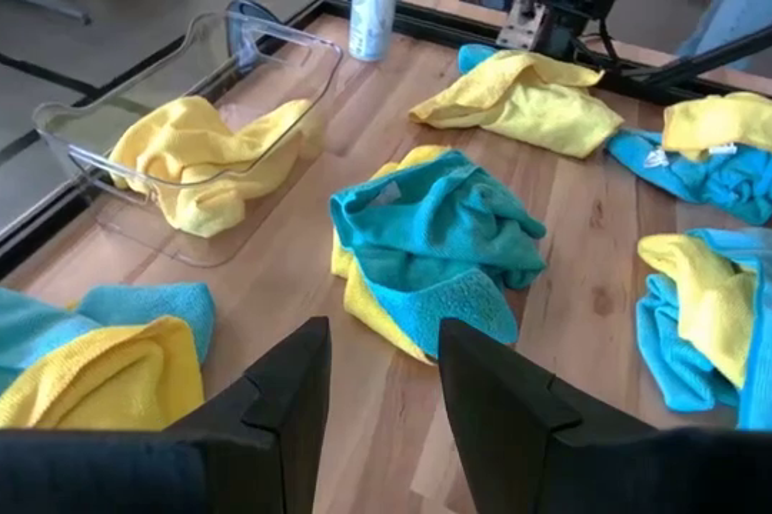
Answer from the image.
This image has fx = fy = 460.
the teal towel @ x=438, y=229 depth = 375 millimeters.
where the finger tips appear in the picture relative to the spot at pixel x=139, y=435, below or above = Above.
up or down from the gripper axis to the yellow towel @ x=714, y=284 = Down.
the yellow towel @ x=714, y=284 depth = 356 millimeters.
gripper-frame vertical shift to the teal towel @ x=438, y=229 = Down 48 millimeters.
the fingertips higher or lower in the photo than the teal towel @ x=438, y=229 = Lower.
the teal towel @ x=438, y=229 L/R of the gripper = Right.
